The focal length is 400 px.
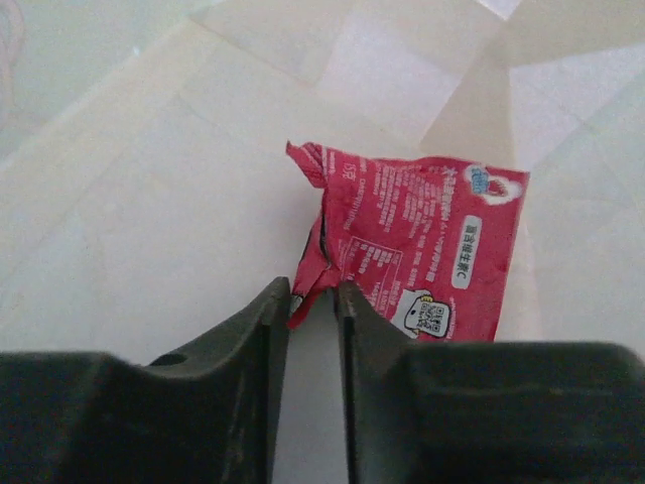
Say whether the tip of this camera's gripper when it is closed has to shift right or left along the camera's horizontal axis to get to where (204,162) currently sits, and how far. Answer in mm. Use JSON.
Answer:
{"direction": "left", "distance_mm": 50}

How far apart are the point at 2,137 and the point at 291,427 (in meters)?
0.14

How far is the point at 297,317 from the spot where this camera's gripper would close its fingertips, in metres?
0.02

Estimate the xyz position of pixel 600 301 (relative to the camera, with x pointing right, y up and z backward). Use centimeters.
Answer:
(14.9, -3.5, -21.7)

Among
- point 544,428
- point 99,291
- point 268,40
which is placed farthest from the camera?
point 268,40

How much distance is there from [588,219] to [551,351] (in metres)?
0.26

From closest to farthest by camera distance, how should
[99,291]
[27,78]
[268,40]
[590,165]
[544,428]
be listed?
[544,428] → [99,291] → [27,78] → [268,40] → [590,165]

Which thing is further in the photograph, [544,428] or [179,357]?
[179,357]

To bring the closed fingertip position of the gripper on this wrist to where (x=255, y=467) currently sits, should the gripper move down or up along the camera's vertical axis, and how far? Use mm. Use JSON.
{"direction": "down", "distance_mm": 33}

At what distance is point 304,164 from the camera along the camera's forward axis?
14.0 cm

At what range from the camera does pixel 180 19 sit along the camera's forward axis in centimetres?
20.2

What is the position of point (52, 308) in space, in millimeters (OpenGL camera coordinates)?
(-86, -21, -122)

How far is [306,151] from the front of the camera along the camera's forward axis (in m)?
0.14

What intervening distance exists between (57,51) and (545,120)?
30.1 cm

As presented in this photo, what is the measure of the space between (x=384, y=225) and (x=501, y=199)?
4.6cm

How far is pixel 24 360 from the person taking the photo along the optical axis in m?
0.03

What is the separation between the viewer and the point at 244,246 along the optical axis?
0.509 feet

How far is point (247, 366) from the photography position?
78 mm

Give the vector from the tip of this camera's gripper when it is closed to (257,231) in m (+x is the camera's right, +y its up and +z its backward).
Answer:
(-0.026, 0.020, -0.011)

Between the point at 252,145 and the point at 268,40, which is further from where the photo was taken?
the point at 268,40

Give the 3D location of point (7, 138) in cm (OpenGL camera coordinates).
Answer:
(-11.6, 3.6, -14.1)

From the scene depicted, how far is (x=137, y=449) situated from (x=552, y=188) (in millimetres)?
272

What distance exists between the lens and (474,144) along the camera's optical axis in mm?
242

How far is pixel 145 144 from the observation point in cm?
16.0

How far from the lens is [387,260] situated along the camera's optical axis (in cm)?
14.5

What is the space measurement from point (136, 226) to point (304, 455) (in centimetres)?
9.9

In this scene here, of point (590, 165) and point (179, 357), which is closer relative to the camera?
point (179, 357)
